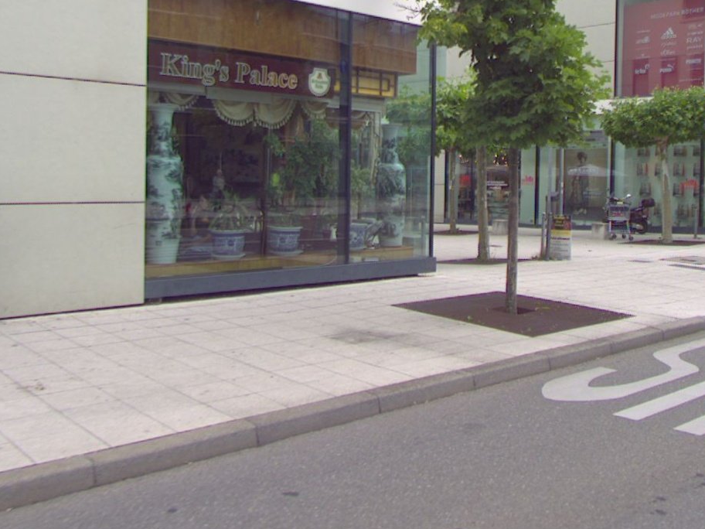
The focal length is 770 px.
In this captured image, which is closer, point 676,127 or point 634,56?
point 676,127

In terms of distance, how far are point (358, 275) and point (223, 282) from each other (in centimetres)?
211

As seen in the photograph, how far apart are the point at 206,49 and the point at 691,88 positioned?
15147 mm

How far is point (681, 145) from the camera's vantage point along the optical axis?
2121cm

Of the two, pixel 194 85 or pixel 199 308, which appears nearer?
pixel 199 308

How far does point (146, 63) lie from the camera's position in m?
8.20

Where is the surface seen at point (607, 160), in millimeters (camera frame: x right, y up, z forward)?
(8912, 3511, 26709)

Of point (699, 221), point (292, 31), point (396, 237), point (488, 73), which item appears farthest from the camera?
point (699, 221)

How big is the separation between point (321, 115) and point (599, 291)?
14.4 ft

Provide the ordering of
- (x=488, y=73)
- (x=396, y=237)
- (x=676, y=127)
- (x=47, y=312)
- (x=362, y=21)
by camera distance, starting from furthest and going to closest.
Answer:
(x=676, y=127), (x=396, y=237), (x=362, y=21), (x=488, y=73), (x=47, y=312)

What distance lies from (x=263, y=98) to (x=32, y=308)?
387 centimetres

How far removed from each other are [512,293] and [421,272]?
3.17 meters

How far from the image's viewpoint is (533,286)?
10.4 metres

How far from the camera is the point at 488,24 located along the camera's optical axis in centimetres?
798

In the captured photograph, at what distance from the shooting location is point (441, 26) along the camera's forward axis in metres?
7.55

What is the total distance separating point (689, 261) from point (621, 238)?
708 cm

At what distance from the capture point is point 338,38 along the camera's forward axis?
33.5ft

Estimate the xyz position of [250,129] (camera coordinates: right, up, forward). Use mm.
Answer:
(-1608, 2035, 11918)

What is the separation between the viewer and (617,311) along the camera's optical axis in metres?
8.78

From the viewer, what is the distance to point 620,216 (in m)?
21.9

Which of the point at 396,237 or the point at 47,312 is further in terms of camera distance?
the point at 396,237

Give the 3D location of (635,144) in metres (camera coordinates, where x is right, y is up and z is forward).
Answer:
(8.40, 3.43, 22.58)

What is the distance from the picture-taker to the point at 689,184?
78.4ft
